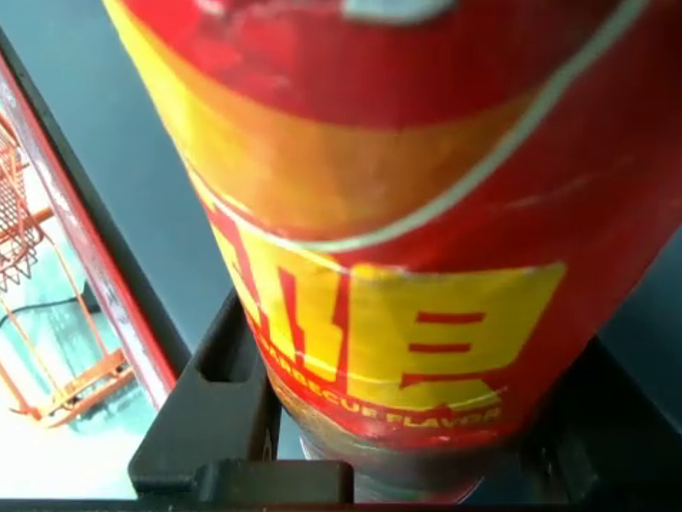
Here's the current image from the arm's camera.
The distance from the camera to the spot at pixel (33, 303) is 50.8 inches.
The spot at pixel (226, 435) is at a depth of 3.1 inches.
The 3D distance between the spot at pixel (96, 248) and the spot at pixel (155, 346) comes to 2.7 inches.
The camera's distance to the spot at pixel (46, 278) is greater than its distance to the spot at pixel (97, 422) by 9.4 inches.
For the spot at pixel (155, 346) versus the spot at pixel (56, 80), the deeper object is the spot at pixel (56, 80).
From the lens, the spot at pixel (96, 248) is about 9.4 inches away.
